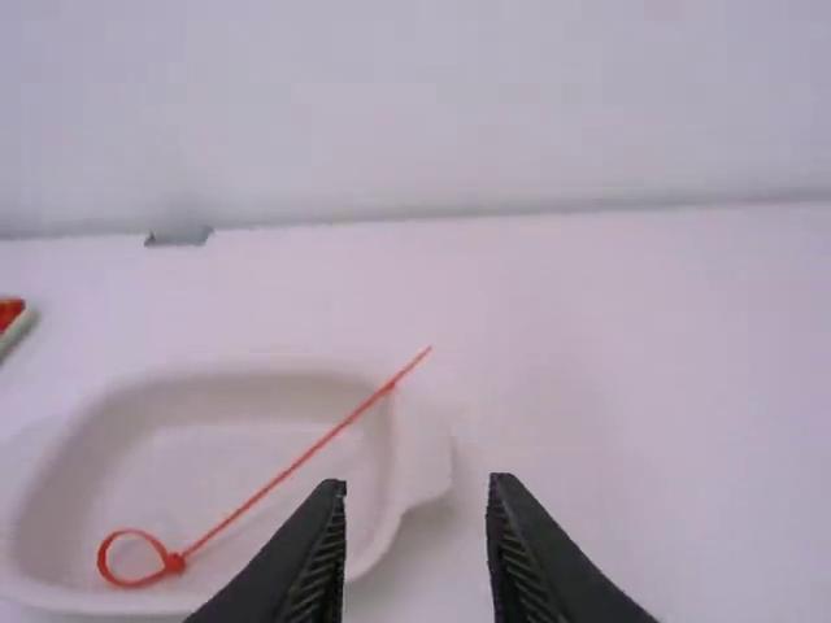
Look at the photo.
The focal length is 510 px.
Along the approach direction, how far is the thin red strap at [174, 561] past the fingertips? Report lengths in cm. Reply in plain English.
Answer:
The fingertips would draw level with the thin red strap at [174, 561] after a forward move of 10.1 cm.
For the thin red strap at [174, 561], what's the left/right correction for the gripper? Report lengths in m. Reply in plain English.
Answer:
Lining my fingers up with the thin red strap at [174, 561] takes a sideways move of 0.121 m to the left.
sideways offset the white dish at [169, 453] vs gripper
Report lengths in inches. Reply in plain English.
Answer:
The lateral shift required before the jaws line up with the white dish at [169, 453] is 6.0 in to the left.
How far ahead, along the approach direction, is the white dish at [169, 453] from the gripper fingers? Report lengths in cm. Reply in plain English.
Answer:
Along the gripper's pointing direction, the white dish at [169, 453] lies ahead of the fingertips by 17.0 cm.
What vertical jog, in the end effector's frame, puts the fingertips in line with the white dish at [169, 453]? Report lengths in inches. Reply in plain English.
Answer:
The TCP, moving up or down in the gripper's frame to center on the white dish at [169, 453], needs to go 5.4 in down.
